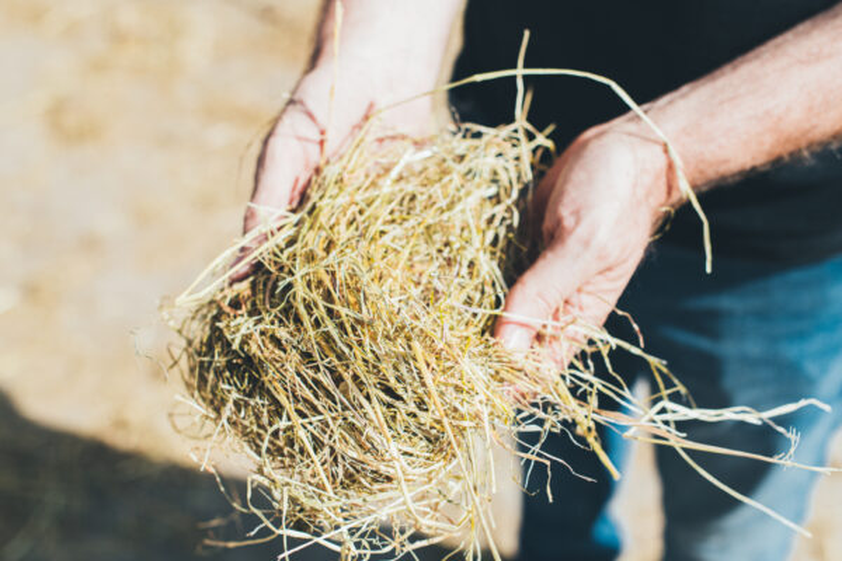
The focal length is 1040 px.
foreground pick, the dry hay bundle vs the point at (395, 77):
the dry hay bundle
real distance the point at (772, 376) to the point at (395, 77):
15.5 in
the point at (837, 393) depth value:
34.7 in
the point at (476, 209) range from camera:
29.9 in
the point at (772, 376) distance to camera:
33.8 in
